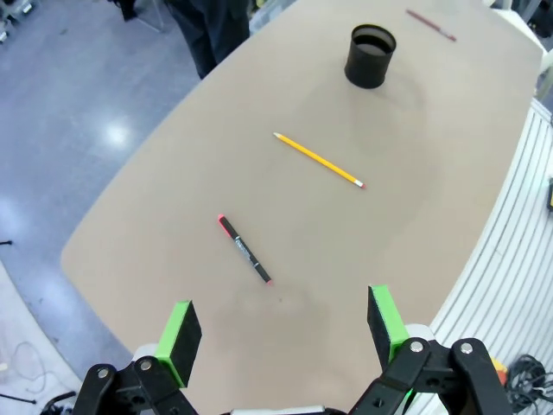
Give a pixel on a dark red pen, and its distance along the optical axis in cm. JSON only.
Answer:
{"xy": [431, 25], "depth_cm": 59.5}

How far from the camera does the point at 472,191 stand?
0.50 metres

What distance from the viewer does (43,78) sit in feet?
6.10

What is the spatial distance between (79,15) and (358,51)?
2920 mm

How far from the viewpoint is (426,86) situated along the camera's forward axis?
553 millimetres

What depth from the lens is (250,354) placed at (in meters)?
0.46

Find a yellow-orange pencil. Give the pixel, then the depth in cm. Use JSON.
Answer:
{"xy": [317, 158], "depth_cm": 52.4}

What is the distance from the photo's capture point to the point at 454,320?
0.57 meters

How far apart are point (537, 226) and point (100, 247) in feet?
3.25

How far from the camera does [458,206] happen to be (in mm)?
494

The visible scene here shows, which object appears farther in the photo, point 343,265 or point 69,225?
point 69,225

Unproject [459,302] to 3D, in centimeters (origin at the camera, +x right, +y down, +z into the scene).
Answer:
(38.6, 18.5, 57.7)

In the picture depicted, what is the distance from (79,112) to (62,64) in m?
0.66

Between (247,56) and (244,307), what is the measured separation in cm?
48.5

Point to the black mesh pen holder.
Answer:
(371,54)

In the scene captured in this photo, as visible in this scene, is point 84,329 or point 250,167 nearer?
point 250,167

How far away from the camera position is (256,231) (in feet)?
1.65

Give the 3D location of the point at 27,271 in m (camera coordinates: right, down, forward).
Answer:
(-1.579, 0.347, 1.499)

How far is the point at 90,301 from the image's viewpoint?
1.608ft

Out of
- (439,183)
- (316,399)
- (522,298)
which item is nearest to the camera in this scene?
(316,399)
